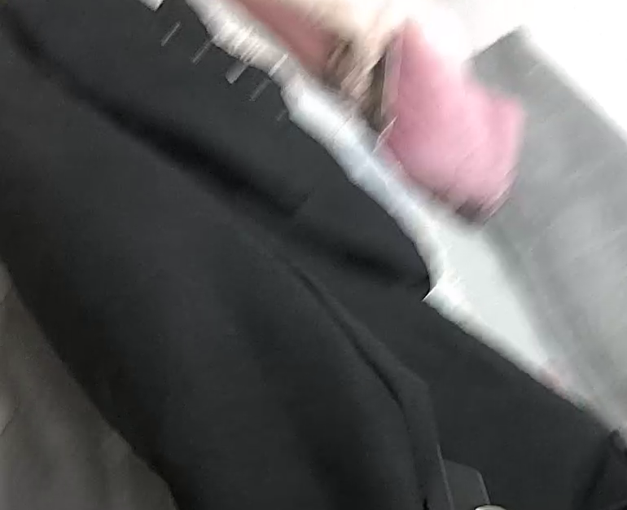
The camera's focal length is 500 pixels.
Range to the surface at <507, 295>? ~1.39 m
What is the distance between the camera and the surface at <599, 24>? ~1.83 m
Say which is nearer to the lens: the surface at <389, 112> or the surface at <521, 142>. the surface at <389, 112>
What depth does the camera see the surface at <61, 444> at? ~0.19 m
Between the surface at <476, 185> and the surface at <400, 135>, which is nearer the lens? the surface at <400, 135>
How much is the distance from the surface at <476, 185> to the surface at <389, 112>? ~0.34 m
